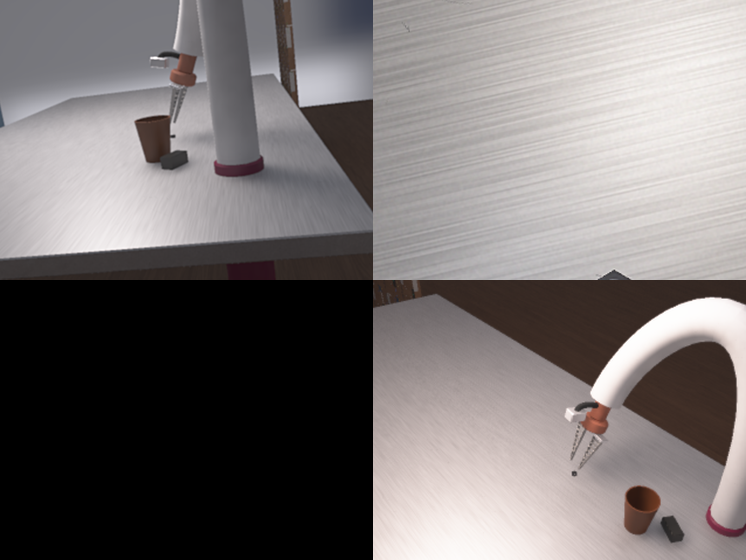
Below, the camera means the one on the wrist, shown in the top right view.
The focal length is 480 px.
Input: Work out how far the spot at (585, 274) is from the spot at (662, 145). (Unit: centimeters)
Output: That's roughly 5.5 cm.
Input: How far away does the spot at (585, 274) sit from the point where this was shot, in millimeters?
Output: I'd say 169 mm.
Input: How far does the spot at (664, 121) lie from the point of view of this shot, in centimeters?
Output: That's 17.9 cm.
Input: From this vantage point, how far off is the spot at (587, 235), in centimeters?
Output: The spot at (587, 235) sits about 17.3 cm away.
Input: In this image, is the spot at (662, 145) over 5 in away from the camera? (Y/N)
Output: Y
